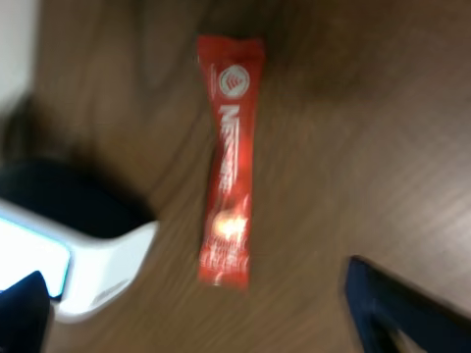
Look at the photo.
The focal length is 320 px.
<question>State the gripper-frame displacement from the fingertips to the red stick packet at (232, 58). In cm, please.</question>
<answer>2.1 cm to the right, 5.8 cm up, 9.9 cm forward.</answer>
